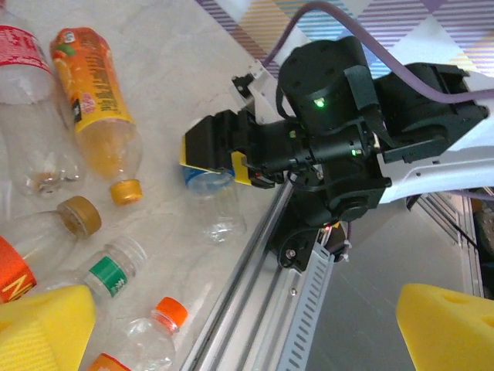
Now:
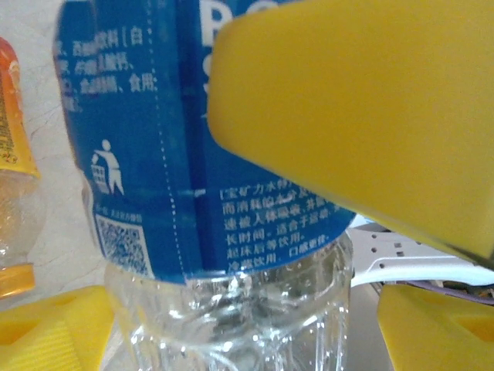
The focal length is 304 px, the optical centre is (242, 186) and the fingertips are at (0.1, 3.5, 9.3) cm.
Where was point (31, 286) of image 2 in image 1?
[139, 194]
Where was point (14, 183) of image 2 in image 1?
[122, 129]
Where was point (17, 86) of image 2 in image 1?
[113, 67]
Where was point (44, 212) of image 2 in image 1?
[141, 151]
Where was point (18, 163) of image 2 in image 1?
[122, 114]
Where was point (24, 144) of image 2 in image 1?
[123, 104]
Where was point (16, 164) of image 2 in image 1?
[121, 115]
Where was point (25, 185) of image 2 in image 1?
[128, 130]
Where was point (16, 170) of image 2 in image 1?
[122, 119]
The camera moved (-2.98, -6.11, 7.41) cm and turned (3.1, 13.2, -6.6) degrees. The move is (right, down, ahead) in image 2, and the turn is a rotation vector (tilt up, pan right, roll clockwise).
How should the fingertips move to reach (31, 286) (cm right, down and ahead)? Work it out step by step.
In image 1: (139, 194)
Lens distortion: small
Corrected for the turn = (139, 194) rotated by (-3.1, -13.2, 6.6) degrees = (51, 195)
Shift in y = 195 - 286 = -91 px
Pixels from centre = 195 - 186 = 9 px
Depth = (focal length · move down - pixels from centre · move ahead) / shift = (304 · (-6.11) - 9 · 7.41) / (-91) = (-1857.44 - 66.69) / (-91) = -1924.13 / (-91) = 21.1 cm
Right of the camera ≈ -14.8 cm
Down from the camera ≈ 7.1 cm
From the fingertips = (right, down, depth) - fingertips = (-14.8, 7.1, 21.1) - (0.1, 3.5, 9.3) = (-14.9, 3.6, 11.8) cm
Between the fingers? no
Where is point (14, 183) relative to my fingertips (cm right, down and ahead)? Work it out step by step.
In image 1: (122, 129)
Lens distortion: small
Corrected for the turn = (122, 129) rotated by (-3.1, -13.2, 6.6) degrees = (41, 120)
Shift in y = 120 - 183 = -63 px
Pixels from centre = 120 - 186 = -66 px
Depth = (focal length · move down - pixels from centre · move ahead) / shift = (304 · (-6.11) - (-66) · 7.41) / (-63) = (-1857.44 - (-489.06)) / (-63) = -1368.38 / (-63) = 21.7 cm
Right of the camera ≈ -16.5 cm
Down from the camera ≈ -0.2 cm
From the fingertips = (right, down, depth) - fingertips = (-16.5, -0.2, 21.7) - (0.1, 3.5, 9.3) = (-16.6, -3.7, 12.4) cm
Between the fingers? no
